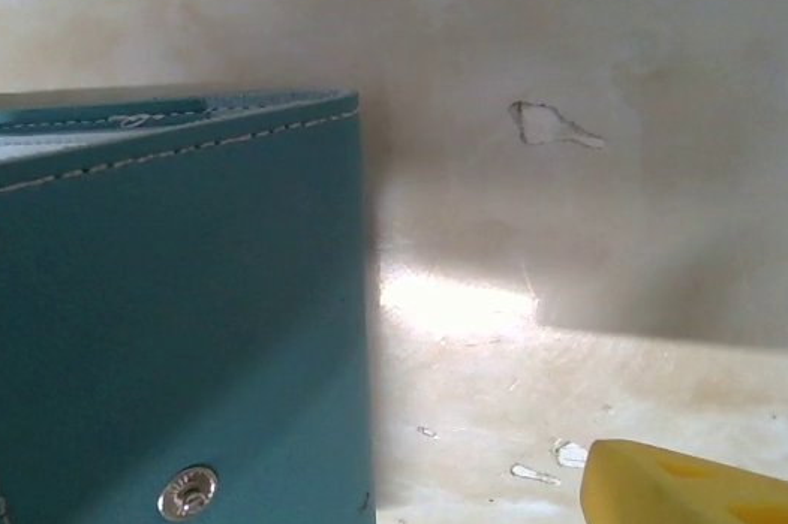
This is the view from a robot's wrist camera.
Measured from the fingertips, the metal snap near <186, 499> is 2.2 centimeters away.
